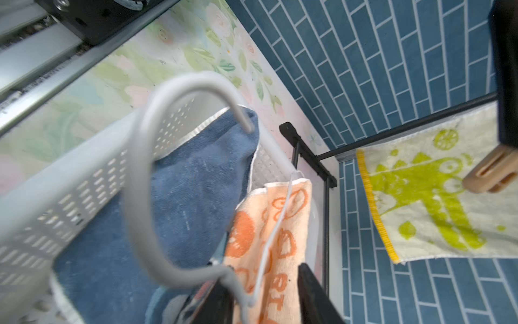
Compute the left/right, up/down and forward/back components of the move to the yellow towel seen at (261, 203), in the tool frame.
0.1in left; 1.8in down; 4.6in forward
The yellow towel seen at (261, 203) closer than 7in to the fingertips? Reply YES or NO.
YES
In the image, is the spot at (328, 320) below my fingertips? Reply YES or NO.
YES
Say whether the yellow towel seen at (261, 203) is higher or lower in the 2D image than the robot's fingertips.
higher
